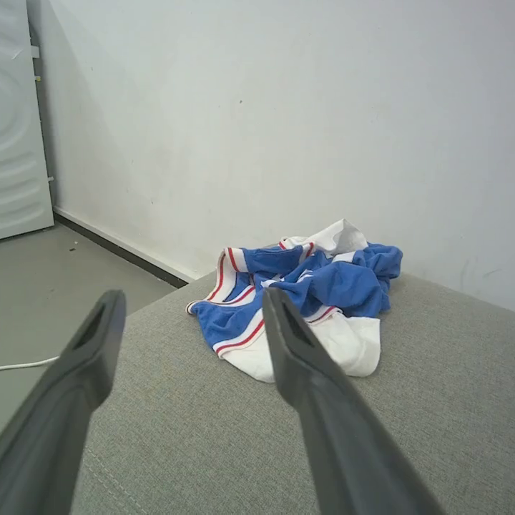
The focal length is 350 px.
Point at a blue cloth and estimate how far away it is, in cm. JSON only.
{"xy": [347, 283], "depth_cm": 39.2}
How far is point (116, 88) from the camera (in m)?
1.10
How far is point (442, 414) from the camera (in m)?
0.28
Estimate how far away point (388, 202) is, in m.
0.66
